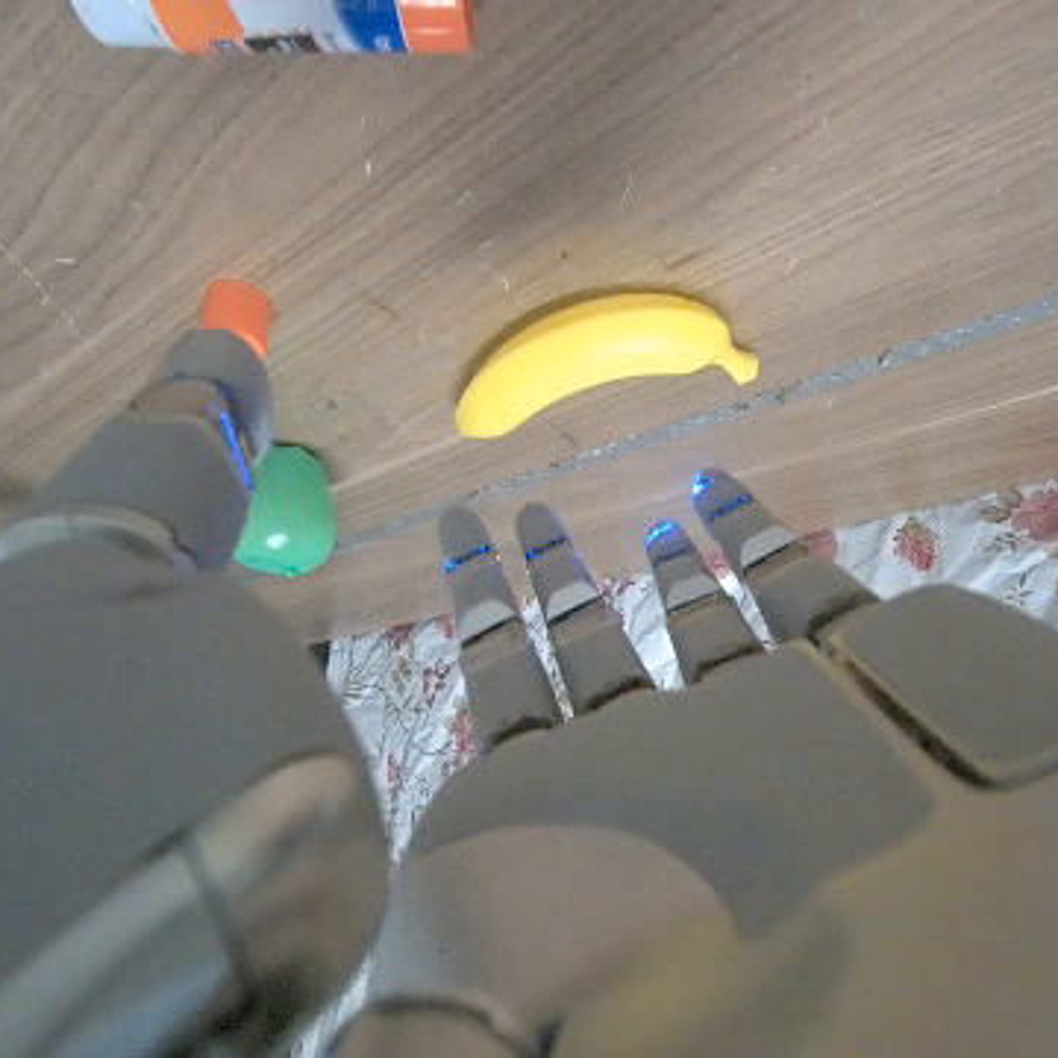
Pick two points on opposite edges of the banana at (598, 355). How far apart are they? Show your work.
True size ~ 12.9 cm
Endpoints: (472, 383), (728, 328)
Size in pixels = sqrt((728 - 472)**2 + (383 - 328)**2) = 262 px
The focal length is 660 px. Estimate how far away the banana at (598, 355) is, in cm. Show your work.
Distance = focal length * true size / size in pixels = 660 * 12.9 / 262 = 32.5 cm
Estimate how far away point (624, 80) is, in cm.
21.5
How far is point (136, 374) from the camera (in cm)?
34.9
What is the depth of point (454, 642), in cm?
86.4
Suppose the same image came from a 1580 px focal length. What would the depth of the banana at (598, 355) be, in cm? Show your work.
Distance = focal length * true size / size in pixels = 1580 * 12.9 / 262 = 77.8 cm
